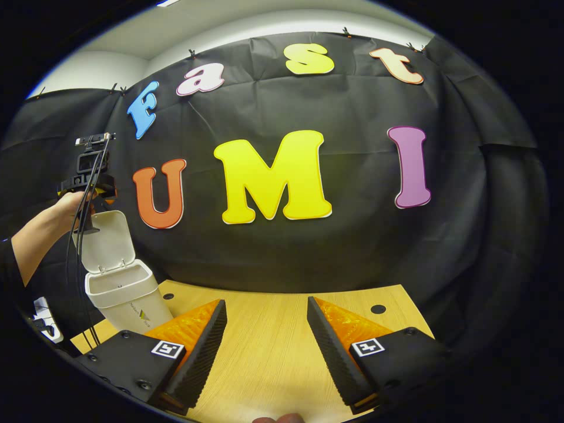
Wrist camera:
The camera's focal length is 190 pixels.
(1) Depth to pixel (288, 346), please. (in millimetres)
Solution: 393 millimetres or so.
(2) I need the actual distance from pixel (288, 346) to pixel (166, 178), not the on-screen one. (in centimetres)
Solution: I get 77.8 centimetres.
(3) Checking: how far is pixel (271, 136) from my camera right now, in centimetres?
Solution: About 56.0 centimetres.
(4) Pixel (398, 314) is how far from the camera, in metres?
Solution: Maybe 0.445 metres.
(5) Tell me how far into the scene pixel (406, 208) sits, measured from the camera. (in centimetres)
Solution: It's roughly 52.2 centimetres from the lens.
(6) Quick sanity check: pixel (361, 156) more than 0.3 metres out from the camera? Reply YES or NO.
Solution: YES
